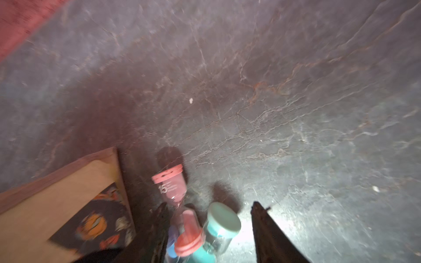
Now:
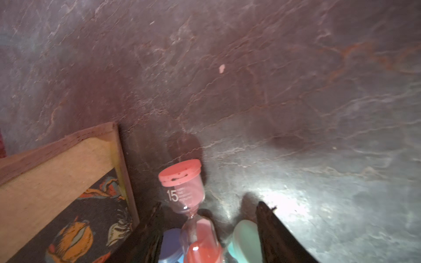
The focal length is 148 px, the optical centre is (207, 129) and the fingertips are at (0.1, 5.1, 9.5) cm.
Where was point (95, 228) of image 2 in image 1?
[107, 219]
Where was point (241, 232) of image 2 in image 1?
[213, 209]
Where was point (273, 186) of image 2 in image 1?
[231, 173]
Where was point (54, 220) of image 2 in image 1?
[78, 212]
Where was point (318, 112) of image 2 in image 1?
[248, 121]
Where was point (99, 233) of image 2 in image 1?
[109, 222]
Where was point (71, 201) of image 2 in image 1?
[88, 201]
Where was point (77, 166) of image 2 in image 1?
[89, 179]
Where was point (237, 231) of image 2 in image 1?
[210, 208]
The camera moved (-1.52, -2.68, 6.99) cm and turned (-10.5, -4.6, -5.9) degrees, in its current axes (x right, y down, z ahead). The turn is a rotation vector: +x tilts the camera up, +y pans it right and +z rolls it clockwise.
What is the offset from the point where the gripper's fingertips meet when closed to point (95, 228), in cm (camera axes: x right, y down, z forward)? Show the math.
In image 1: (107, 219)
Lens distortion: small
Without the rotation = (107, 219) rotated by (10.5, 4.6, 5.9) degrees = (124, 174)
Parallax in y = 174 − 228 = -54 px
Pixels from centre = 174 − 129 = 45 px
Depth = (focal length × move down − pixels from centre × move ahead) ÷ parallax = (148 × (-2.68) − 45 × 6.99) ÷ (-54) = (-396.64 − 314.55) ÷ (-54) = -711.19 ÷ (-54) = 13.2 cm
Right of the camera ≈ -10.1 cm
Down from the camera ≈ 8.3 cm
Offset = (right, down, depth) − fingertips = (-10.1, 8.3, 13.2) − (0.1, 5.1, 9.5) = (-10.2, 3.2, 3.7) cm
Would the fingertips close on that exact spot? no
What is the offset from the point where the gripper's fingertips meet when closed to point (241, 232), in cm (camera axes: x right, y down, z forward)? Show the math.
In image 1: (213, 209)
Lens distortion: small
Without the rotation = (213, 209) rotated by (10.5, 4.6, 5.9) degrees = (218, 178)
Parallax in y = 178 − 232 = -54 px
Pixels from centre = 178 − 129 = 49 px
Depth = (focal length × move down − pixels from centre × move ahead) ÷ parallax = (148 × (-2.68) − 49 × 6.99) ÷ (-54) = (-396.64 − 342.51) ÷ (-54) = -739.15 ÷ (-54) = 13.7 cm
Right of the camera ≈ 3.1 cm
Down from the camera ≈ 9.0 cm
Offset = (right, down, depth) − fingertips = (3.1, 9.0, 13.7) − (0.1, 5.1, 9.5) = (3.0, 3.9, 4.2) cm
Would the fingertips close on that exact spot? no
